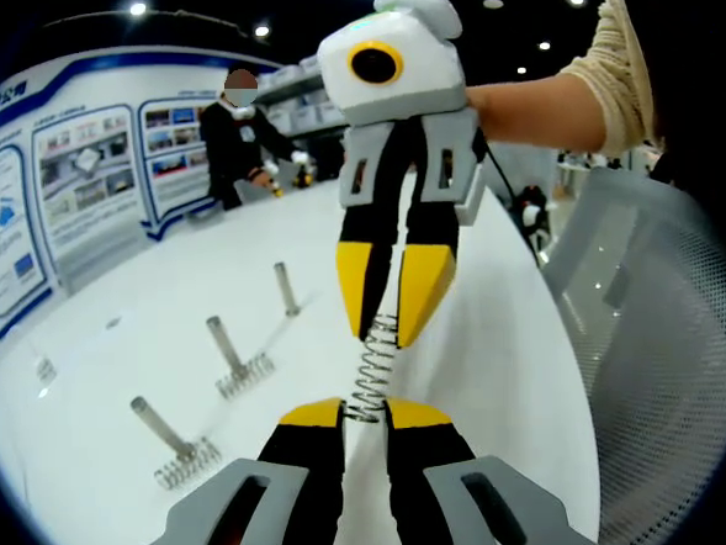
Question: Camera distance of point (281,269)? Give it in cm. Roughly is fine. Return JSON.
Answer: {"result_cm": 24}

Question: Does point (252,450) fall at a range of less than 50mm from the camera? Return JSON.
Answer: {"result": false}

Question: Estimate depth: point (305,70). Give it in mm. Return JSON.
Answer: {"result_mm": 1847}

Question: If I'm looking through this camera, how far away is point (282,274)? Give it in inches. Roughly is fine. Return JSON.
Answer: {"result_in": 10}

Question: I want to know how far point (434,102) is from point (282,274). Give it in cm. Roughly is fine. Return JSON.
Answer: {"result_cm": 20}

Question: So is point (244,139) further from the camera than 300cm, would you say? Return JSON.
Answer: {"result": false}

